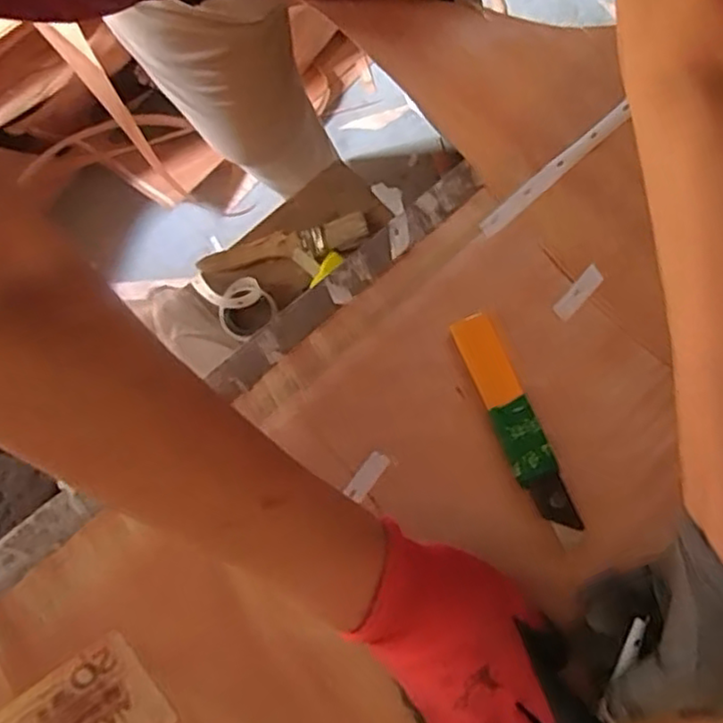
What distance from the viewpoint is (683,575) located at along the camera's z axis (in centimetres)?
34.1

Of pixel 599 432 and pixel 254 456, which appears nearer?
pixel 254 456

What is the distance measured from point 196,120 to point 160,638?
1.761ft

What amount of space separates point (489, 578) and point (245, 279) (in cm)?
40.0

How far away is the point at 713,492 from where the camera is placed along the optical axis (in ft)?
1.043

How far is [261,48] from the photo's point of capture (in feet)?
2.311

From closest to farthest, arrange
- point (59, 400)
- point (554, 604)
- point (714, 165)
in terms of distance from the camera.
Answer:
point (714, 165), point (59, 400), point (554, 604)

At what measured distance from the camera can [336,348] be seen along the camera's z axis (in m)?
0.473

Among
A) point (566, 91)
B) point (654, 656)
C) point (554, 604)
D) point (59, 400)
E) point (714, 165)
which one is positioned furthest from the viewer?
point (566, 91)

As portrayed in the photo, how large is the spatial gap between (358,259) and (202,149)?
3.027ft

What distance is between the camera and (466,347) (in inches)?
18.05

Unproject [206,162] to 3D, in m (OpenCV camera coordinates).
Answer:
(-0.289, -0.386, 1.308)

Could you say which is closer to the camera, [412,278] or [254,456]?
[254,456]

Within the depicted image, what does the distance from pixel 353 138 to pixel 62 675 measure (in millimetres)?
1040

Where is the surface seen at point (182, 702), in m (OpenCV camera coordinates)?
(-0.105, 0.205, 0.448)

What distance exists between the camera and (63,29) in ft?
3.334

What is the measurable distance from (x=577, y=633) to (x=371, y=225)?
417 millimetres

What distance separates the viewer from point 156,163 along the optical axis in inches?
44.65

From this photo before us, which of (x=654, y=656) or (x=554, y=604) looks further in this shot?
(x=554, y=604)

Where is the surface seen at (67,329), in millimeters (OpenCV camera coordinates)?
(-130, -16, 323)

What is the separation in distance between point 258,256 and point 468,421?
331 mm

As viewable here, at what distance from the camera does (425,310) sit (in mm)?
466

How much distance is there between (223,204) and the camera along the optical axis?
1333 mm
